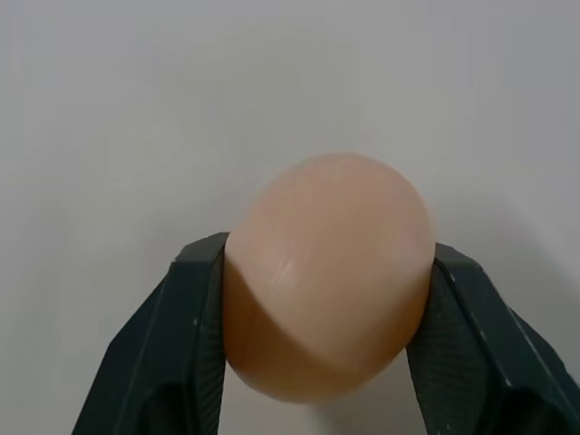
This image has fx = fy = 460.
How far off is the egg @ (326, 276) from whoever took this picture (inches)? Approx. 2.9 in
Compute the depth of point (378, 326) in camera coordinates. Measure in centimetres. Approx. 7.5 cm
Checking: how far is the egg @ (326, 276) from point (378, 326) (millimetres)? Approx. 12 mm
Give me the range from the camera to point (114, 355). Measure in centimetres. Approx. 6.3 cm
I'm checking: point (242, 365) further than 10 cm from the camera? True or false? False
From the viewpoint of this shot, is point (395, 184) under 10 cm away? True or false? True
